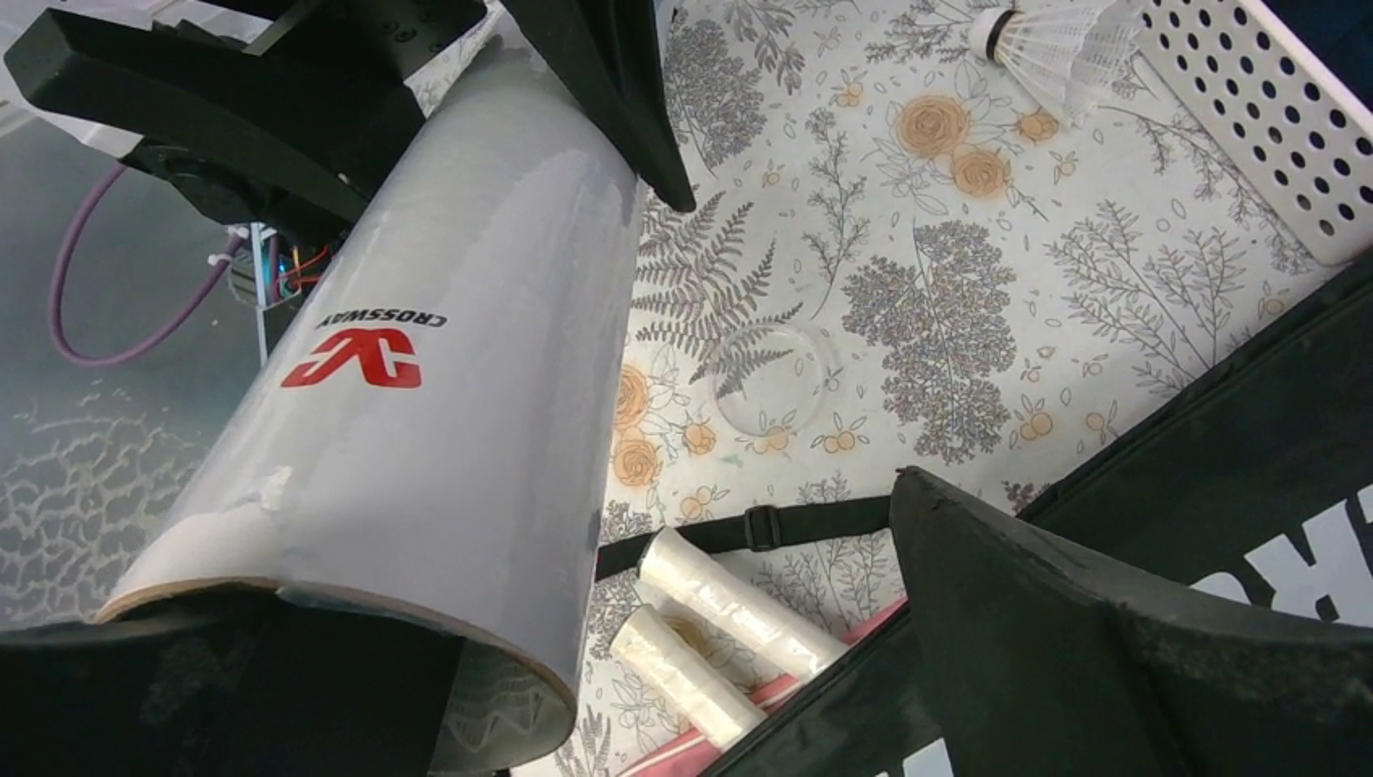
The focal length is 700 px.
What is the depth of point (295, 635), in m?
0.079
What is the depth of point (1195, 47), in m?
0.329
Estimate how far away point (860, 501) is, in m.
0.360
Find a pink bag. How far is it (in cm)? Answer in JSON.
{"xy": [688, 745], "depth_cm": 34.7}
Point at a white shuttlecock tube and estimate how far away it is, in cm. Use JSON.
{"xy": [679, 570], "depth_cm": 34.2}
